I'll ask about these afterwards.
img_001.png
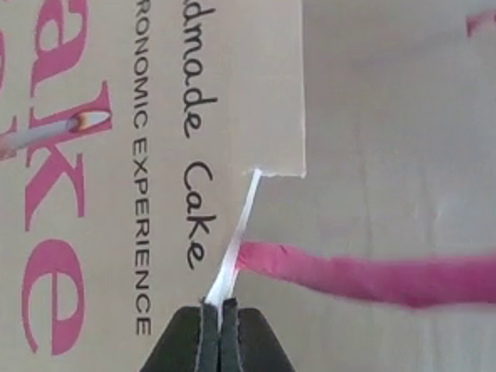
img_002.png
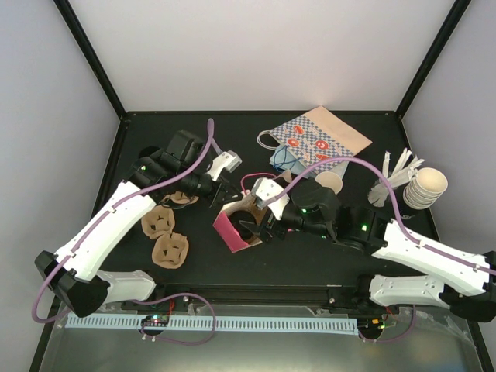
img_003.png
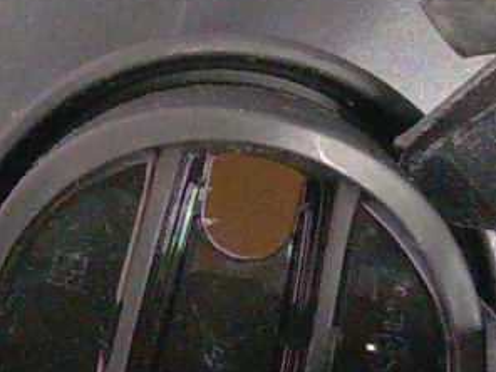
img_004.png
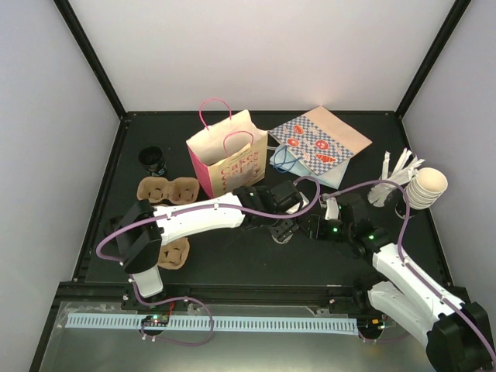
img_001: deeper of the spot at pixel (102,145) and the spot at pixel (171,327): spot at pixel (102,145)
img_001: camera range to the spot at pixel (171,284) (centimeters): 11.1
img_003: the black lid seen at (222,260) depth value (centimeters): 9.1
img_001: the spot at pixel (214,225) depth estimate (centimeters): 10.8
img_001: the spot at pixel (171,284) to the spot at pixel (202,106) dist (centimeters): 3.0
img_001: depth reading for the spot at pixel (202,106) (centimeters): 11.2
